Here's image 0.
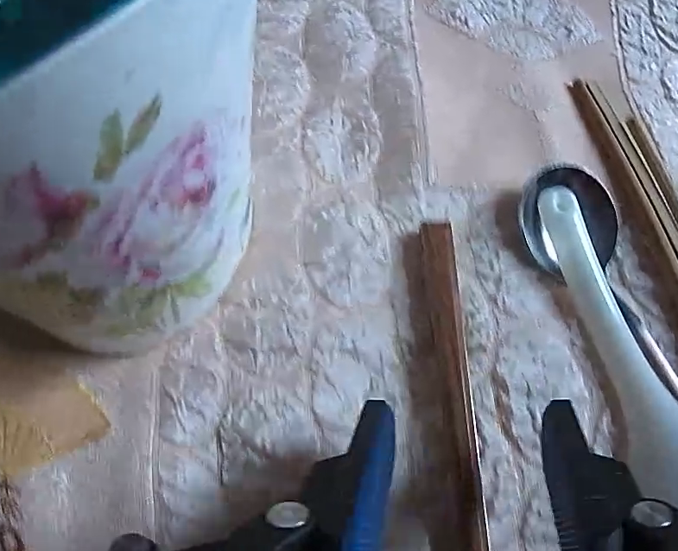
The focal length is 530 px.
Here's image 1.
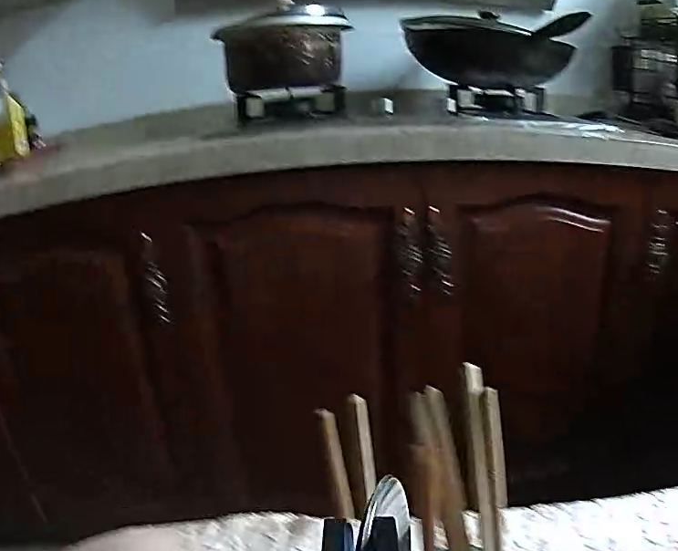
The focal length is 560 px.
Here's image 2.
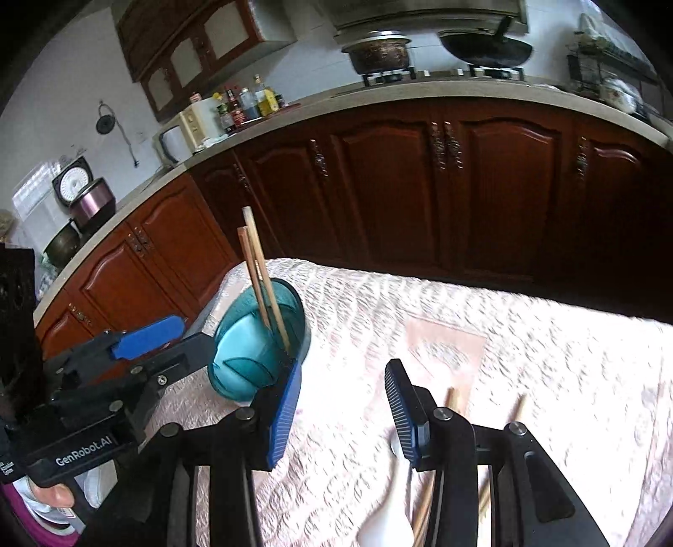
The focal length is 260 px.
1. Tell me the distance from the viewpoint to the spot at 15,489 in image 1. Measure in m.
0.954
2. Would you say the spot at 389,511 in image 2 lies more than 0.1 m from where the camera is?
yes
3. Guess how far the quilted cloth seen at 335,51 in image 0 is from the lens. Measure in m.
0.217
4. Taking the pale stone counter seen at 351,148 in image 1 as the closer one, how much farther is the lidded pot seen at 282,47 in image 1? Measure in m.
0.116
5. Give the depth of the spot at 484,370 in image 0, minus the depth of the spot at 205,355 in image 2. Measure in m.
0.036
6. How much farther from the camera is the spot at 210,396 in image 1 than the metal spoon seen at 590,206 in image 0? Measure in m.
0.740
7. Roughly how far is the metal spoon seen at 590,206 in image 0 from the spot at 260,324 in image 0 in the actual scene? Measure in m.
0.124
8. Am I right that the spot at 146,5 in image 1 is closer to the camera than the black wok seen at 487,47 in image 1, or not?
no
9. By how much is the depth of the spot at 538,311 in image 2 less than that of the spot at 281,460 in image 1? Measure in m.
0.742
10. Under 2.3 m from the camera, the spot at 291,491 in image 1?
yes
